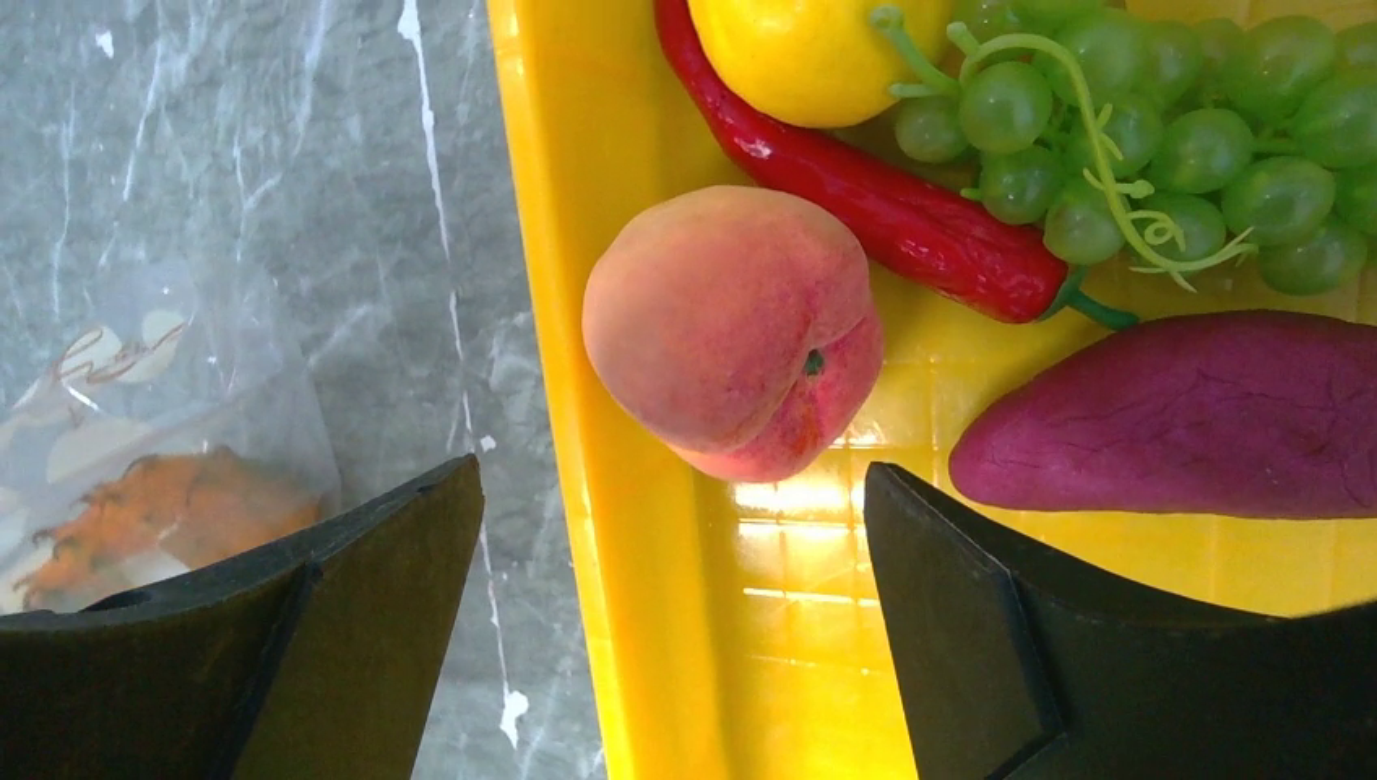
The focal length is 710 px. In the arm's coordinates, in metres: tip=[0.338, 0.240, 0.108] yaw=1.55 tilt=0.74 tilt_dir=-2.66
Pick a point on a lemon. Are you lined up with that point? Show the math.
Lemon: at (801, 56)
Going straight down, the gripper lands at: (709, 449)
Gap right in the picture ≈ 0.014 m
Gap up in the picture ≈ 0.087 m
Picture right, in the arm's axes = (cos(yaw), sin(yaw)) = (cos(1.55), sin(1.55)) = (0.021, 1.000)
Picture up, in the arm's axes = (-sin(yaw), cos(yaw)) = (-1.000, 0.021)
Move = gap right × picture right + gap up × picture up = 0.014 × (0.021, 1.000) + 0.087 × (-1.000, 0.021) = (-0.087, 0.016) m
New position = tip + move = (0.338, 0.240) + (-0.087, 0.016) = (0.251, 0.256) m
Distance to move = √((-0.087)² + 0.016²) = 0.088 m
Lined up (within 0.02 m)? 0.088 ≥ 0.02, so no
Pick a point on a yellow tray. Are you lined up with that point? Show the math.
Yellow tray: at (738, 654)
Going straight down, the gripper lands at: (709, 449)
Gap right in the picture ≈ -0.021 m (measured parallel to the ground, though from here the point appears right of the landing spot)
Gap up in the picture ≈ -0.107 m
Picture right, in the arm's axes = (cos(yaw), sin(yaw)) = (cos(1.55), sin(1.55)) = (0.021, 1.000)
Picture up, in the arm's axes = (-sin(yaw), cos(yaw)) = (-1.000, 0.021)
Move = gap right × picture right + gap up × picture up = -0.021 × (0.021, 1.000) + (-0.107) × (-1.000, 0.021) = (0.107, -0.023) m
New position = tip + move = (0.338, 0.240) + (0.107, -0.023) = (0.445, 0.217) m
Distance to move = √(0.107² + (-0.023)²) = 0.109 m
Lined up (within 0.02 m)? 0.109 ≥ 0.02, so no
